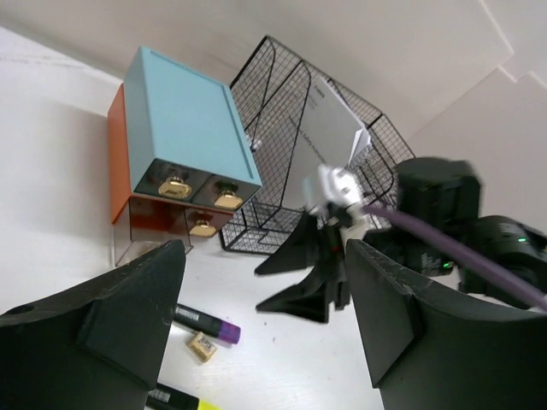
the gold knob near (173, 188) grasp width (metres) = 0.038
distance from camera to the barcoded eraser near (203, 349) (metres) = 0.423
